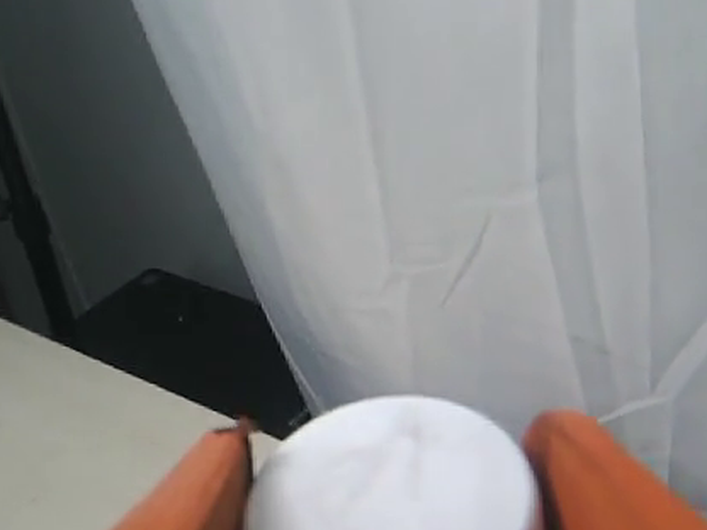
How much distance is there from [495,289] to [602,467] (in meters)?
0.352

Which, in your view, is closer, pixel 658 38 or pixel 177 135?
pixel 658 38

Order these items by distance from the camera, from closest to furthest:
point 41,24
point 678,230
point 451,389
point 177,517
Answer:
point 177,517
point 678,230
point 451,389
point 41,24

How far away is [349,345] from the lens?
21.76 inches

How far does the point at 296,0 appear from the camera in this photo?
1.441 ft

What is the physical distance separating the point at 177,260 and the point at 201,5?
2.364 feet

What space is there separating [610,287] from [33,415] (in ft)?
1.327

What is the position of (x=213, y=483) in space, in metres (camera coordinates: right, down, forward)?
(-0.016, 0.025, 0.099)

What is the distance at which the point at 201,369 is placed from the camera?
0.951m

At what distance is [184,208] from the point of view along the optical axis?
1099 millimetres

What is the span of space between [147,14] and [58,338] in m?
0.392

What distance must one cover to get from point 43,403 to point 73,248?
877 mm

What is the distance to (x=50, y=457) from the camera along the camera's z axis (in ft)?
1.805

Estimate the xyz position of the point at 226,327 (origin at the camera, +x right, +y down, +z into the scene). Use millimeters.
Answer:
(-152, 75, 1017)

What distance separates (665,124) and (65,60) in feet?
3.199

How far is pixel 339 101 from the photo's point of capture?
45.3 cm

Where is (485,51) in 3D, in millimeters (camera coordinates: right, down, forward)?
(61, -98, 382)

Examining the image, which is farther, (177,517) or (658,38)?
(658,38)

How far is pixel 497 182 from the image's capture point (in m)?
0.414

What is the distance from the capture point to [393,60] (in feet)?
1.368

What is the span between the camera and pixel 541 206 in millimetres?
404

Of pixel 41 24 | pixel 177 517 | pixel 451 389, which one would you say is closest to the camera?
pixel 177 517

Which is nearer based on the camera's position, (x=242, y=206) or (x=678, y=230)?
(x=678, y=230)
